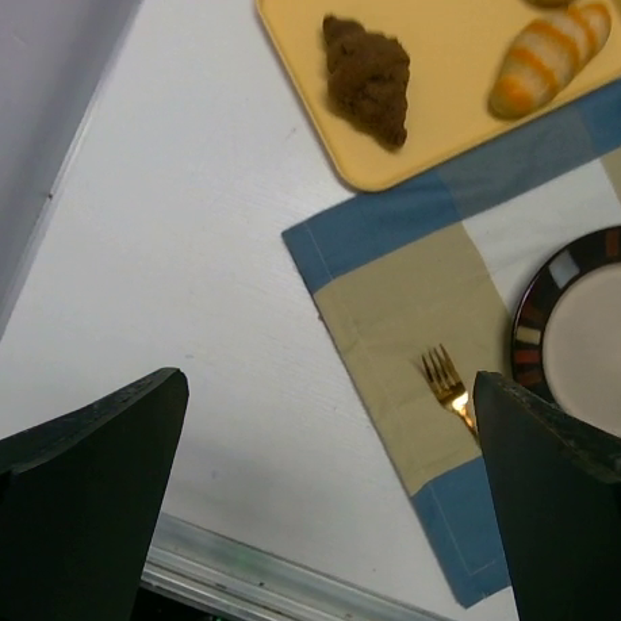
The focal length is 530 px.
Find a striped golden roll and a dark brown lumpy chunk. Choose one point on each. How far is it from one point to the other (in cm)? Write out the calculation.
Striped golden roll: pixel (554, 48), depth ≈ 44.6 cm
Dark brown lumpy chunk: pixel (367, 61), depth ≈ 42.8 cm
Offset in the image plane ≈ 16.1 cm
Depth offset = 44.6 - 42.8 = 1.8 cm
Total distance = sqrt(offset in the image plane^2 + depth offset^2) = sqrt(16.1^2 + 1.8^2) = 16.2 cm
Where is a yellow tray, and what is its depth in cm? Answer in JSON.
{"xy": [455, 37], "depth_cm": 47.8}
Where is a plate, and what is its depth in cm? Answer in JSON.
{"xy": [593, 307], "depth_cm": 47.0}
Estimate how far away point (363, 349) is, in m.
0.47
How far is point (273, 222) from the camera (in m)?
0.47
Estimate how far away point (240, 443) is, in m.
0.46
